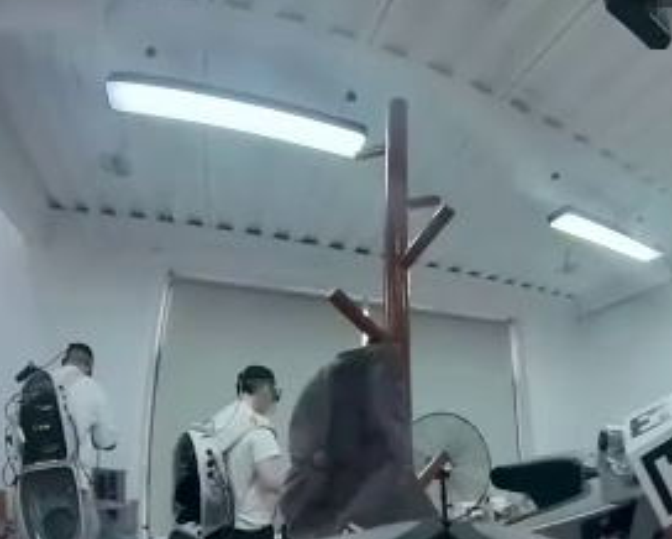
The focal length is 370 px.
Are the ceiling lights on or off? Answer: The ceiling lights are on.
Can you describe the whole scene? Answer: A low, tilted view shows a white room with a ribbed ceiling, where a reddish-brown wooden coat rack holds a dark garment. Two people in white tops and dark headwear stand on the left, wearing bulky pack-like equipment on their backs. A round fan and some other equipment are on the right.
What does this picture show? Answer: It shows an indoor workspace seen from below, with a wooden coat rack in the middle and two people wearing back-mounted equipment beside it.
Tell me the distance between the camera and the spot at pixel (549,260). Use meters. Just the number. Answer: 3.32
